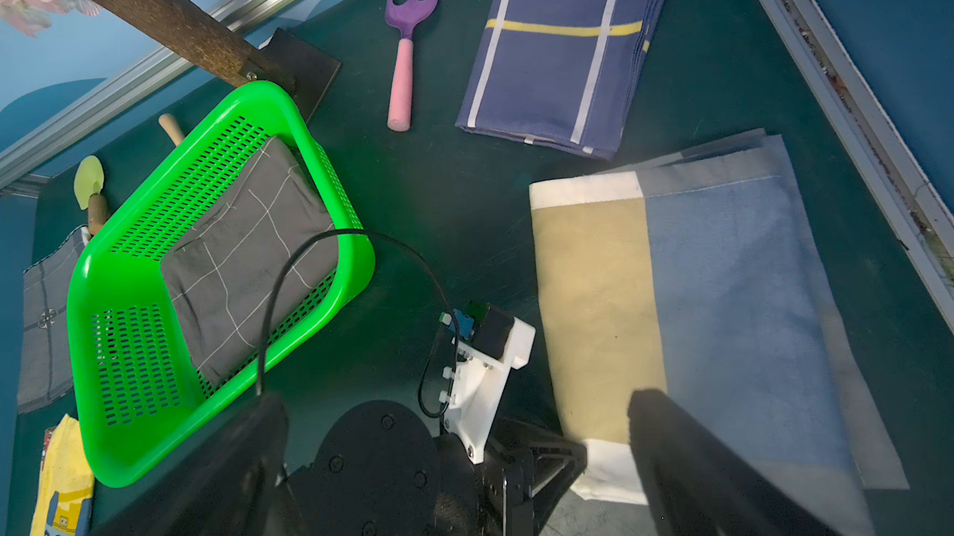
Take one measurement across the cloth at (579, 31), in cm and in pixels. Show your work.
Real size ≈ 16.4 cm
Edges: (492, 5), (645, 52)
Size in pixels = √((645 − 492)² + (52 − 5)²) = 160 px
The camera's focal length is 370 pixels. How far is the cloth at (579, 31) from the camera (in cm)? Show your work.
Depth = focal length × real size / size in pixels = 370 × 16.4 / 160 = 37.9 cm
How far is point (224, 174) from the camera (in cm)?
46.3
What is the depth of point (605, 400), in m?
0.30
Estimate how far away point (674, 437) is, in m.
0.07
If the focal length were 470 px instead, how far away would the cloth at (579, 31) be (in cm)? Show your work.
Depth = focal length × real size / size in pixels = 470 × 16.4 / 160 = 48.2 cm
